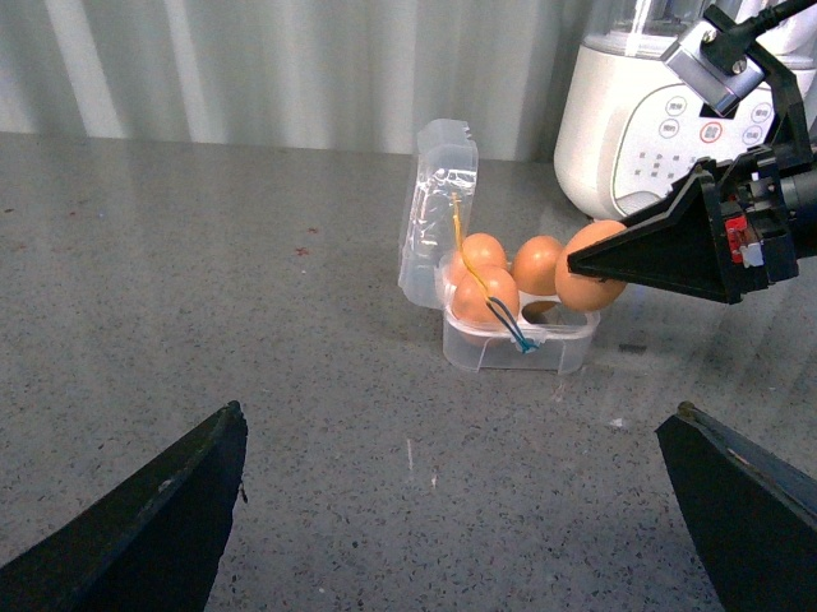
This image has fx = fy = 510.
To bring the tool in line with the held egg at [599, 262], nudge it right.
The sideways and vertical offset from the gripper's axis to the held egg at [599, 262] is 3.8 inches to the right and 1.8 inches down.
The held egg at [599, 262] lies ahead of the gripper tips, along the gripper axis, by 7.0 inches.
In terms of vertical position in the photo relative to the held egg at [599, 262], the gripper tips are further down.
